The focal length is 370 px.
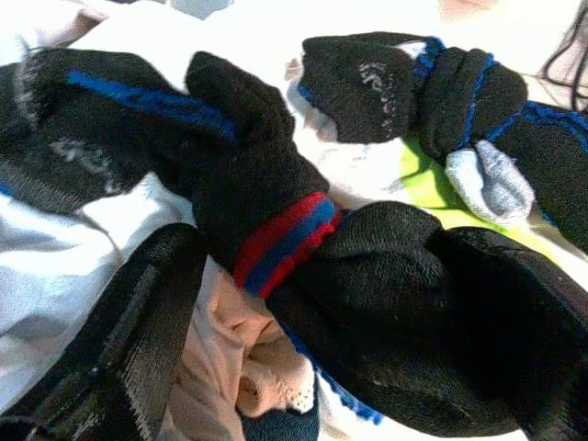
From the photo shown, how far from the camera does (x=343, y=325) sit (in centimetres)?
8.6

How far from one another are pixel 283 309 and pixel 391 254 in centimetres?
3.0

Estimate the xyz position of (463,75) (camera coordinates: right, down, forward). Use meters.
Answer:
(0.070, -0.056, 0.150)

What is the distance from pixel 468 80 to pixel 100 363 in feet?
0.52

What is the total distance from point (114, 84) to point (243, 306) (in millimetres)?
80

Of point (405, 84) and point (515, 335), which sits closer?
point (515, 335)

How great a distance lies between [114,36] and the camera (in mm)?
177

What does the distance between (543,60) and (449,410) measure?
1.625 feet

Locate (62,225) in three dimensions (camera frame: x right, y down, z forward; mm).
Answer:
(-80, 4, 129)

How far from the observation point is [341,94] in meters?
0.15

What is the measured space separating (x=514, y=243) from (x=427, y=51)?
107 mm

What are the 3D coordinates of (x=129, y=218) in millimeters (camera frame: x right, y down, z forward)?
(-58, 2, 134)

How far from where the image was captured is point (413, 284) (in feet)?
0.28

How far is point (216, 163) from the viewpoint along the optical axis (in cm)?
10.3

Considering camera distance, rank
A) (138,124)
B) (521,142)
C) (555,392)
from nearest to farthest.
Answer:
(555,392), (138,124), (521,142)

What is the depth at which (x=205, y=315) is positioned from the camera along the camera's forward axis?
0.402 feet

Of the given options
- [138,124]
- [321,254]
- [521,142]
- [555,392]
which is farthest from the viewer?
[521,142]

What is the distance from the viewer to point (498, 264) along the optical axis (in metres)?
0.07

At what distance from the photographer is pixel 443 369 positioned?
7.8cm

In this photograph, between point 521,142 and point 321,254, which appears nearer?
point 321,254

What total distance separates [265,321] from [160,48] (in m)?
0.14

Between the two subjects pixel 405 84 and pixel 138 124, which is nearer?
pixel 138 124

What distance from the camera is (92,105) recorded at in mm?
121
